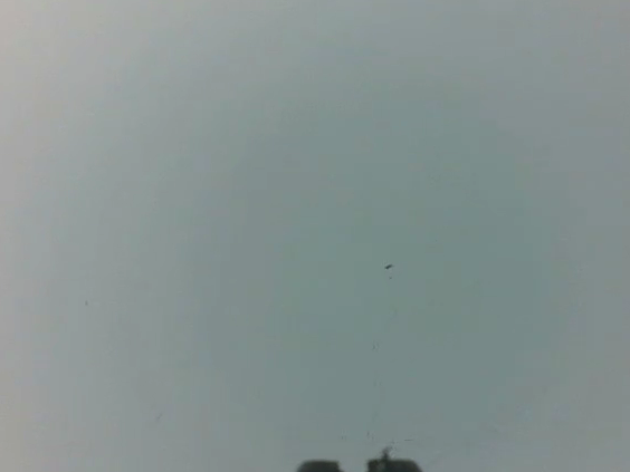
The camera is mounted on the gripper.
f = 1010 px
### The spot at column 85, row 379 is how far from the spot at column 75, row 391 (millimeters)? Roughly is fine. Format: JSON
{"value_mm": 5}

### Estimate how far from the lens the spot at column 75, row 391 is. In millimeters, please. Roughly is fine. Format: JSON
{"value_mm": 350}

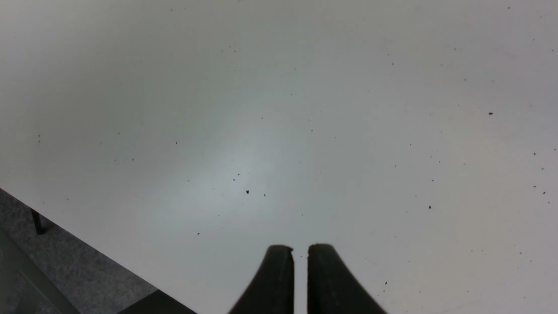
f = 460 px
### The spot at column 19, row 146 is how far from the spot at column 26, row 220 (millimeters)? Roughly is fine. Format: JSON
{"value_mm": 1520}

### Estimate how far from the lens the spot at column 494, row 198 is. In millimeters, please. Roughly is fine. Format: JSON
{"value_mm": 253}

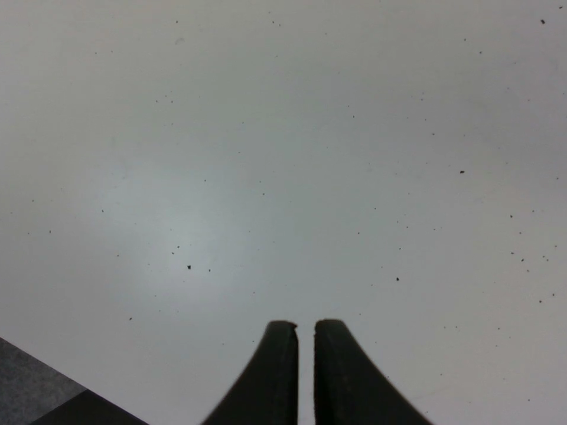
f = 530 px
### The spot at column 46, row 85 is how far from the spot at column 320, row 394 (millimeters)? Roughly is fine. Format: JSON
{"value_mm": 334}

### Estimate how far from the lens the spot at column 2, row 50 is. In millimeters, please. Roughly is fine. Format: JSON
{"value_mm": 386}

